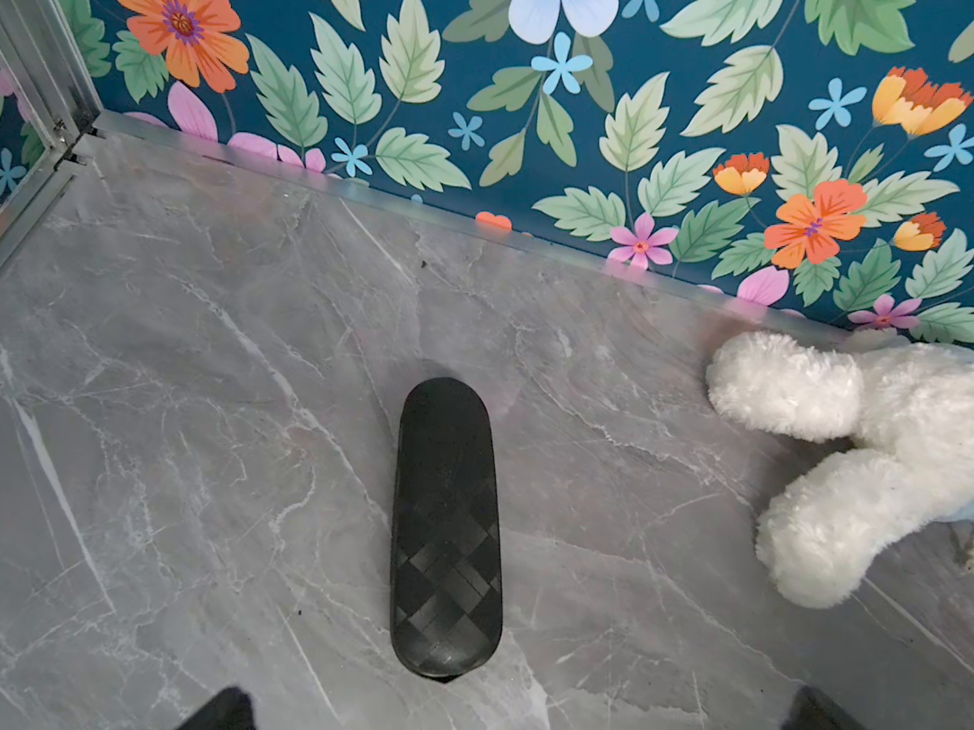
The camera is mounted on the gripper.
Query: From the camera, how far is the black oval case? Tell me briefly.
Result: It's roughly 30.3 centimetres from the lens.
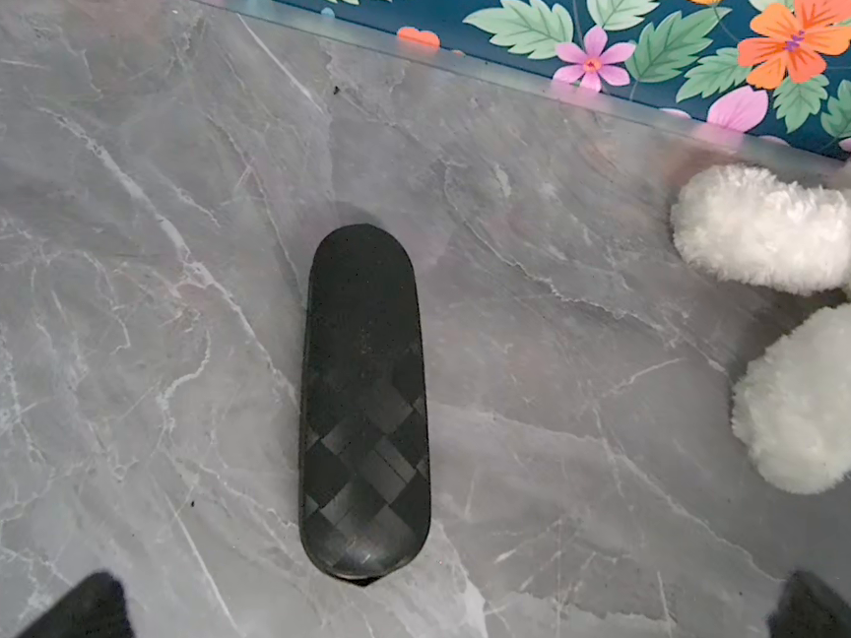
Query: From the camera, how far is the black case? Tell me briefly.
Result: It's roughly 31.2 centimetres from the lens.
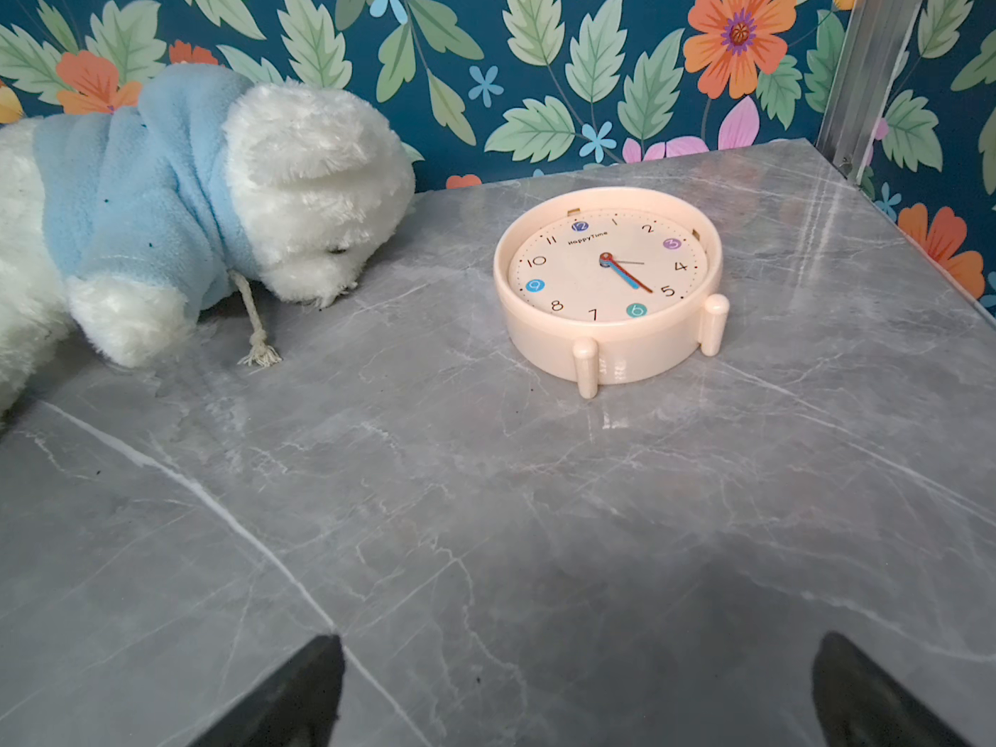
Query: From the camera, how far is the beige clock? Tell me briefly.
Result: It's roughly 24.8 centimetres from the lens.
